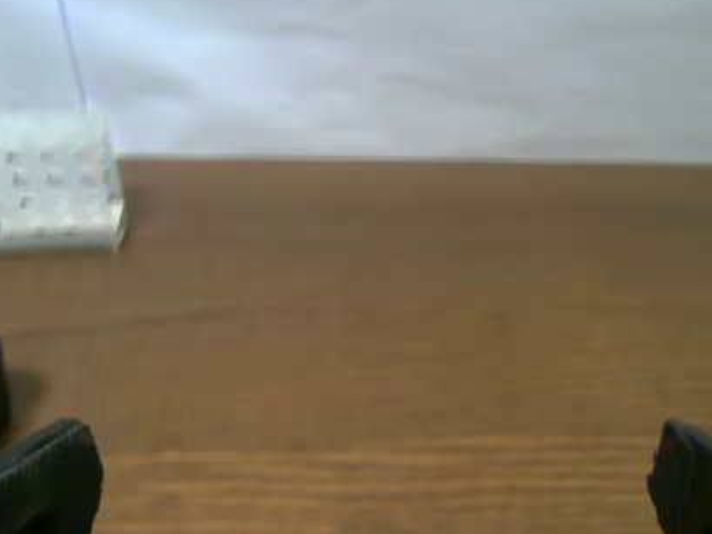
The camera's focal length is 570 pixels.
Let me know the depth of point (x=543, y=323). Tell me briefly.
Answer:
Looks like 39.5 centimeters.
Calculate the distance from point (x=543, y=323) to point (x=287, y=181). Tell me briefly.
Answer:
Best guess: 28.9 centimeters.
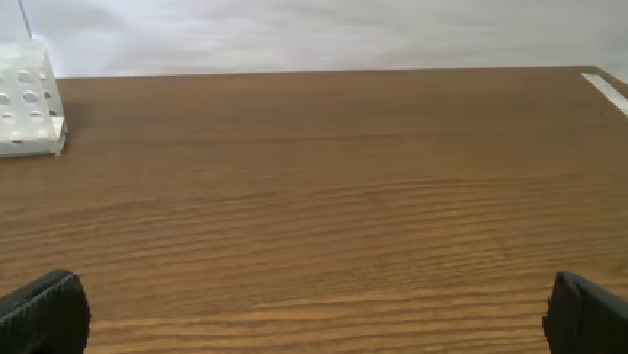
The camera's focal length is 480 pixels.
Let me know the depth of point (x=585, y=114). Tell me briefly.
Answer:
Looks like 57.1 centimeters.
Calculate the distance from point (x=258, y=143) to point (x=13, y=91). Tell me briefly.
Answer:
Best guess: 21.6 centimeters.
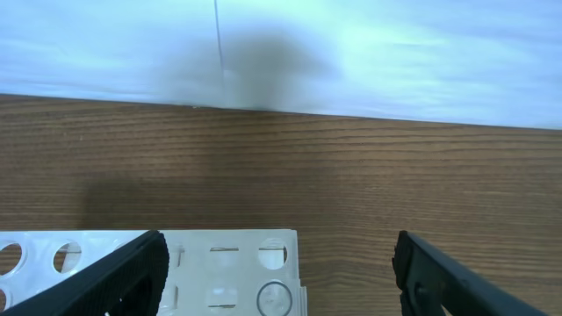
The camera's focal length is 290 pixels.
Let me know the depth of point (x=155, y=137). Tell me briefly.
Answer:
Looks like 29.4 centimeters.
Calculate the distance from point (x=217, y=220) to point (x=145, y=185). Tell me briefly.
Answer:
Best guess: 7.7 centimeters.
